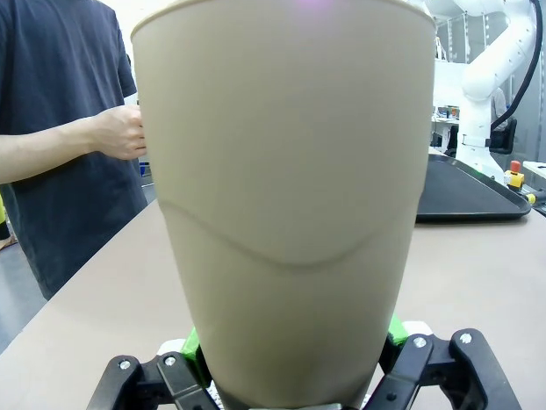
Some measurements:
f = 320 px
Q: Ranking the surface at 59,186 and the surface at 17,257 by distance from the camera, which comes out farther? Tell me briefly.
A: the surface at 17,257
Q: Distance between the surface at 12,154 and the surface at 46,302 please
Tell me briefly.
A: Looks like 1574 mm.
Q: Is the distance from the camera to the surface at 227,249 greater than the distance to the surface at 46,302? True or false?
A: false
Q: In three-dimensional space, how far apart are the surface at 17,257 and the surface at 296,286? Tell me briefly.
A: Approximately 2704 mm.
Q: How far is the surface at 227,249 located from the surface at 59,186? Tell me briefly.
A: I'd say 520 mm.
